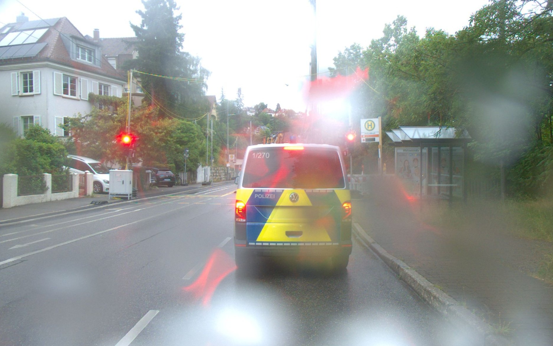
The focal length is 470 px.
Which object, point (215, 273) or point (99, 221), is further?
point (99, 221)

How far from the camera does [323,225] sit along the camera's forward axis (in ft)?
22.9

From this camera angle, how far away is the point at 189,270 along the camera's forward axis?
7448 millimetres

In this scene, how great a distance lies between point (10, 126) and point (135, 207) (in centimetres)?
2166

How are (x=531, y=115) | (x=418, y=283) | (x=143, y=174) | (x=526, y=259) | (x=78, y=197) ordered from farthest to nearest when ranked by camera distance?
1. (x=143, y=174)
2. (x=78, y=197)
3. (x=531, y=115)
4. (x=526, y=259)
5. (x=418, y=283)

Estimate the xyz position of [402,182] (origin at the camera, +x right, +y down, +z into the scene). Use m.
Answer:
(5.10, 0.38, 19.05)

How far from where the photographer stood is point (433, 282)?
610cm

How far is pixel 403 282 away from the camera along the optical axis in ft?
23.5

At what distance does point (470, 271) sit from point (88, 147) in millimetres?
27358

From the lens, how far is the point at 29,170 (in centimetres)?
1977

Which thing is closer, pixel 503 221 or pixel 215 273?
pixel 215 273

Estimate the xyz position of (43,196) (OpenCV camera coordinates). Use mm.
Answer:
(-9368, 921, 19239)

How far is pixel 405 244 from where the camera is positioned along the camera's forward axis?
9759 mm

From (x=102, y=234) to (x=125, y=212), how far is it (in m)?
5.16

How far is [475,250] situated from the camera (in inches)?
347

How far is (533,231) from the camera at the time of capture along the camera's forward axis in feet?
34.1

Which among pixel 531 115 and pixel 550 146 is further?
pixel 531 115

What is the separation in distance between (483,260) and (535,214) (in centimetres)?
531

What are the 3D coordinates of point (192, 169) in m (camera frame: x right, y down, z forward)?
(-7.82, -0.33, 43.97)

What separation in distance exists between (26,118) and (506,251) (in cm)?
3462

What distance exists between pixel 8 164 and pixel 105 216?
16.8 feet

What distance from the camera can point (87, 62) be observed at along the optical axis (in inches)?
1502

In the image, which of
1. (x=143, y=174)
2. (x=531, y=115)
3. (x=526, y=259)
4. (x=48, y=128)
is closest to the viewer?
(x=526, y=259)
